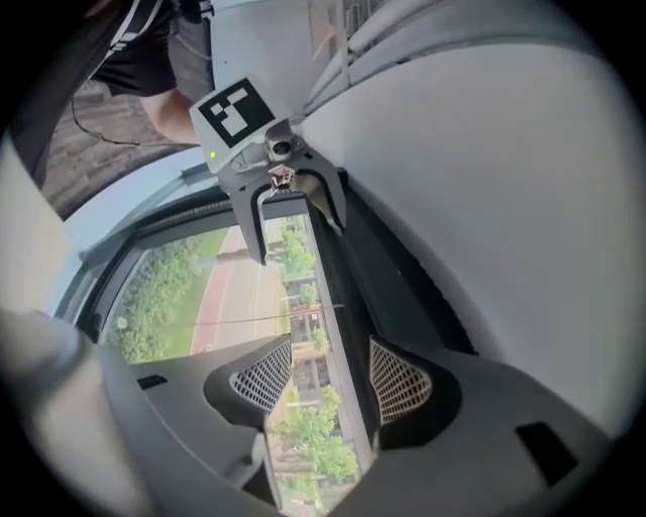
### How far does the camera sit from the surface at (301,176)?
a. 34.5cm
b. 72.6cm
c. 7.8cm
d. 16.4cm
d

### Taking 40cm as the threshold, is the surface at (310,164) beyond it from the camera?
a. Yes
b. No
b

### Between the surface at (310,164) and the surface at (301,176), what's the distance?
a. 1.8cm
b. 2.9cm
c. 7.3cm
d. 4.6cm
a

